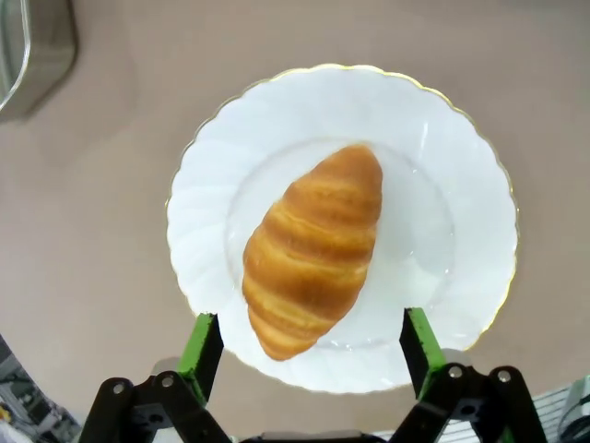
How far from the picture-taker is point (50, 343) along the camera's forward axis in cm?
34.1

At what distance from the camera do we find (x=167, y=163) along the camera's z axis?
8.19 inches

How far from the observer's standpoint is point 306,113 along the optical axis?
168mm

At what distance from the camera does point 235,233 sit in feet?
0.676

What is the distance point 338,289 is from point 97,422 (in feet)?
0.409

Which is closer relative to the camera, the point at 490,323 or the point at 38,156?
the point at 490,323

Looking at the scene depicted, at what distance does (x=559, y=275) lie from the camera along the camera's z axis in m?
0.181

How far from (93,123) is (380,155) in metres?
0.203

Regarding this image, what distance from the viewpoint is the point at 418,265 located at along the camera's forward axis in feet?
0.629

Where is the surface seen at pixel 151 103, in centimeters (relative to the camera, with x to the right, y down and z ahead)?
(-9.5, -8.2, 19.5)

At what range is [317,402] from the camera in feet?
0.877

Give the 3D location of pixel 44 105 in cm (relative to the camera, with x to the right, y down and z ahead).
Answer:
(-21.3, -10.4, 21.1)

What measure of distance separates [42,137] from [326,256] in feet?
0.854

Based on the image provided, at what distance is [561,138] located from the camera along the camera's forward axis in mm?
150

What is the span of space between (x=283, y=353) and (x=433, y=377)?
0.405 ft

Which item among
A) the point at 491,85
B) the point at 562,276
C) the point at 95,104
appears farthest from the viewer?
the point at 95,104

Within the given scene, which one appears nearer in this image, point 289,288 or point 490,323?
point 289,288

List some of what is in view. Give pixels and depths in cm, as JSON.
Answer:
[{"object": "bread", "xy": [312, 250], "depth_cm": 16.2}]
